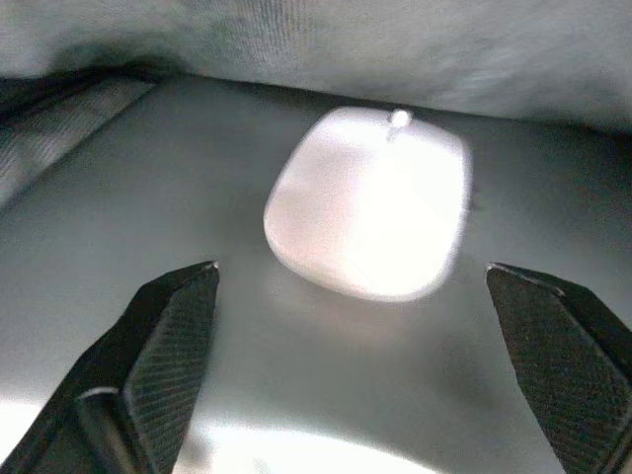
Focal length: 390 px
**Question:** Looking at this photo, what's the depth of point (135, 344)? Roughly is fine. Tell me briefly.
**Answer:** Somewhere near 63 millimeters.

**Question:** For this photo, is point (556, 449) or point (353, 388) closer to the camera? Tell me briefly.
**Answer:** Point (556, 449).

**Question:** I'm wondering how far point (135, 344) is from point (353, 388). Roughly is fine. Tell me briefly.
**Answer:** The distance is about 53 millimeters.

**Question:** So how far away from us is point (532, 287) in this picture? Roughly is fine. Tell me briefly.
**Answer:** Point (532, 287) sits about 82 millimeters away.

**Question:** From the camera, how far is point (399, 288)? Roughly is fine. Tell me briefly.
**Answer:** Maybe 103 millimeters.

**Question:** Could you estimate how far point (272, 364) is from the camera? Roughly is fine. Tell me briefly.
**Answer:** It's about 96 millimeters away.

**Question:** Camera distance of point (252, 313)? Roughly is fine. Tell me briefly.
**Answer:** Maybe 103 millimeters.

